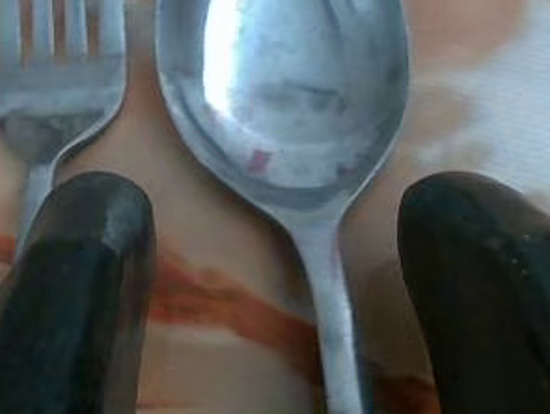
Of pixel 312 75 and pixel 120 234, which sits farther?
pixel 312 75

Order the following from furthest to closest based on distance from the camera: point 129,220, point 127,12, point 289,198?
point 127,12
point 289,198
point 129,220

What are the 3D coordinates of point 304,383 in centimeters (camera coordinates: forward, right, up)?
(10.8, 0.4, -2.5)

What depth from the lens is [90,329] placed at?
0.065m

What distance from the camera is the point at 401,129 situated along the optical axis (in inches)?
5.02

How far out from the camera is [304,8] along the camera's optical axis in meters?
0.116

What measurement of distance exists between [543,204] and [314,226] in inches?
1.48

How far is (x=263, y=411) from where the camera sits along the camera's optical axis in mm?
107

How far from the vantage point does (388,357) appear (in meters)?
0.110

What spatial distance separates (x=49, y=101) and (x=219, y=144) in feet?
0.111

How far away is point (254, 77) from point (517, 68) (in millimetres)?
49

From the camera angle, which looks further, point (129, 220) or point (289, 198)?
point (289, 198)

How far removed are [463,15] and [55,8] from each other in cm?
7.6

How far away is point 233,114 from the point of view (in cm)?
11.5

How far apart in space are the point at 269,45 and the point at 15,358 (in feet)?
0.226

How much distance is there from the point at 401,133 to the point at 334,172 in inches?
0.73

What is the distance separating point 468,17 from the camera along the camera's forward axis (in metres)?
0.139

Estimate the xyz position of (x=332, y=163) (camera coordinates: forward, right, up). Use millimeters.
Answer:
(116, 8, 7)

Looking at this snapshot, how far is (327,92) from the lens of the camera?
11.6 cm

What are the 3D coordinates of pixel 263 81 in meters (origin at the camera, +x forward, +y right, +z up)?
(0.115, -0.002, 0.020)

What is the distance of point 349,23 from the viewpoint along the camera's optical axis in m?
0.117

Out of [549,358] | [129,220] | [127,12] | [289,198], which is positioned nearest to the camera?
[549,358]

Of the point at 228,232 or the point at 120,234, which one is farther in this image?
the point at 228,232
